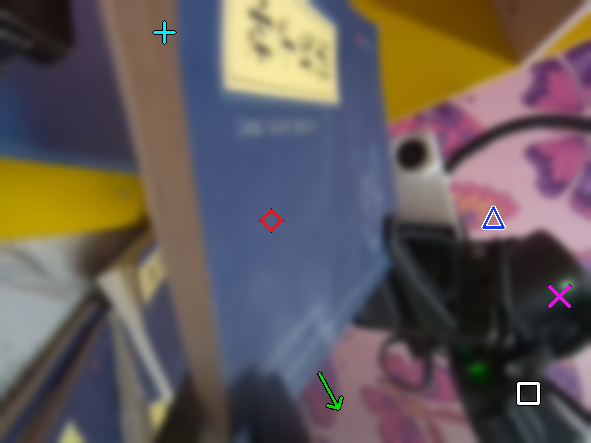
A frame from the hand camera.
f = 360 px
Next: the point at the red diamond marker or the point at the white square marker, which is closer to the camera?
The point at the red diamond marker
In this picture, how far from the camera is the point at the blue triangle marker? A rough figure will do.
66 cm
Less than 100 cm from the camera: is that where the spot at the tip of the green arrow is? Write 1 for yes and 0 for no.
1
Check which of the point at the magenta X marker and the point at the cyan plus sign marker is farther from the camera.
The point at the magenta X marker
